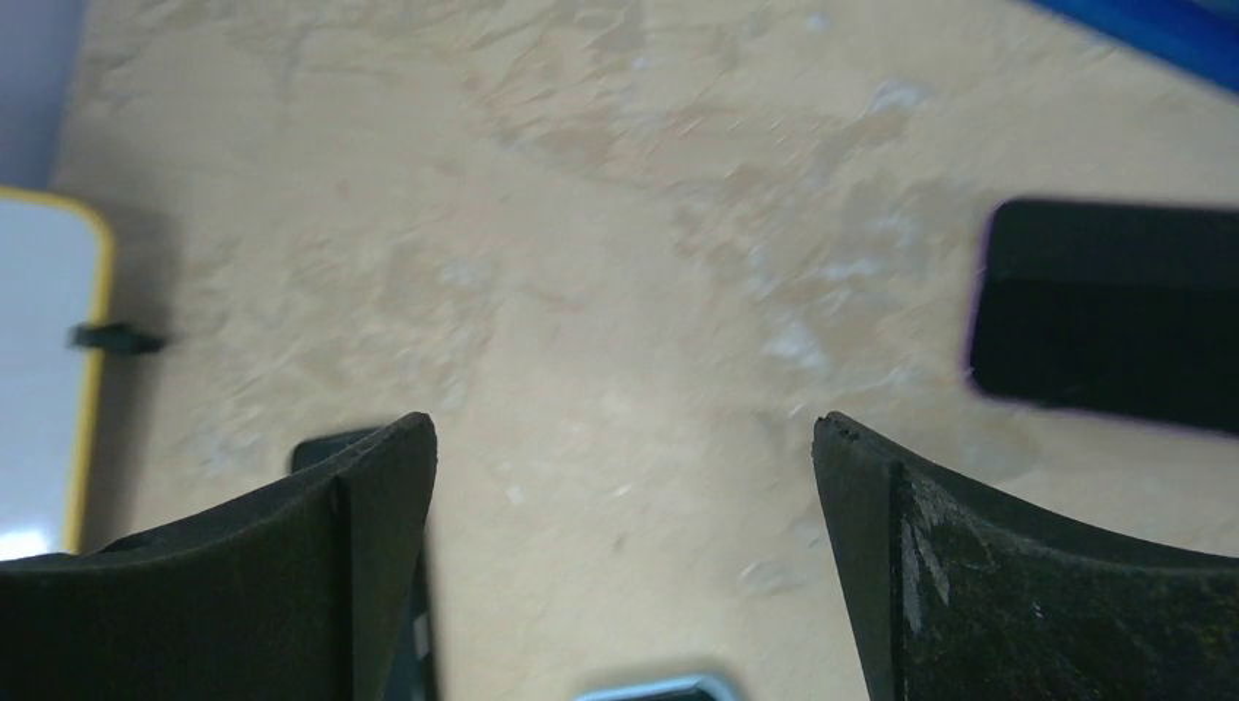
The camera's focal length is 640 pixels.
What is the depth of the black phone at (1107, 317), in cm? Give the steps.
Physical span: about 6.8 cm
Edges: (1102, 411), (1114, 204)
Span in the image = sqrt((1114 - 1102)^2 + (411 - 204)^2) = 207 px
Distance = focal length * physical span / span in the image = 640 * 6.8 / 207 = 21.0 cm
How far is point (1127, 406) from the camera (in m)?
0.201
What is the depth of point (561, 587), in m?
0.270
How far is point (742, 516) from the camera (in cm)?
24.6
